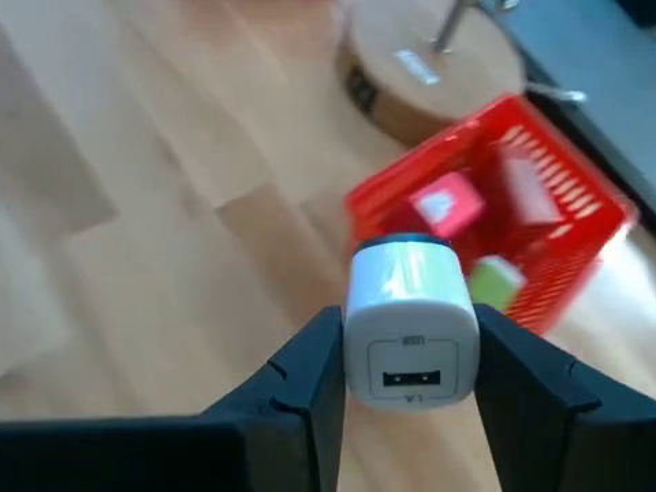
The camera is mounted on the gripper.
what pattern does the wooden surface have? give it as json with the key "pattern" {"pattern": "planks"}
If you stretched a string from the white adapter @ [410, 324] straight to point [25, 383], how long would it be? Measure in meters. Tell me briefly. Around 0.192m, point to point.
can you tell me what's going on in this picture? a black gripper is holding a small white device with a slot in its face, above a light wooden surface with a red basket of colorful items on it.
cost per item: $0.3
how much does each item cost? $0.3 each
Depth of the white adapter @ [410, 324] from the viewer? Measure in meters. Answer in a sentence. The white adapter @ [410, 324] sits about 0.089m away.
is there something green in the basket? yes, there is
